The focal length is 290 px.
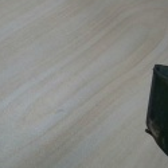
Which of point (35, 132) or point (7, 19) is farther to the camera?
point (7, 19)

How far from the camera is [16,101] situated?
0.465 ft

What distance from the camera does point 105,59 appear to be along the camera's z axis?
171mm

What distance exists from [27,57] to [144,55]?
6.9cm

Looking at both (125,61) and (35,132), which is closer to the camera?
(35,132)

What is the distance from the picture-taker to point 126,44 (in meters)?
0.182

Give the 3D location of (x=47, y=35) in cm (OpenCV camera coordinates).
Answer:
(-2.1, -2.8, 17.0)

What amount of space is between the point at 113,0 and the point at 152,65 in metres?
0.054

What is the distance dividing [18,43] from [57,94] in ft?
0.125

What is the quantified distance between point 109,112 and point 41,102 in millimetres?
34

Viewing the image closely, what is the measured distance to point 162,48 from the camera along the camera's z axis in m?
0.187

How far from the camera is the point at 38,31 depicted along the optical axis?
0.558 ft

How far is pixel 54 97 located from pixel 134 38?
0.068 m

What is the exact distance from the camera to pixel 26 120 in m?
0.138

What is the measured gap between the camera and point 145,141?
0.149 meters

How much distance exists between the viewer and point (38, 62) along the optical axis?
15.8 centimetres

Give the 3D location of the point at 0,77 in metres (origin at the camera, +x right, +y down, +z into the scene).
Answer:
(-0.043, -0.003, 0.146)

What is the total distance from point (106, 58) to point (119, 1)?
5.2 cm

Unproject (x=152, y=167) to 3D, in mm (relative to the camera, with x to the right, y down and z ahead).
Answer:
(29, 37, 143)

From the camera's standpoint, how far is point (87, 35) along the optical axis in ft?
0.585
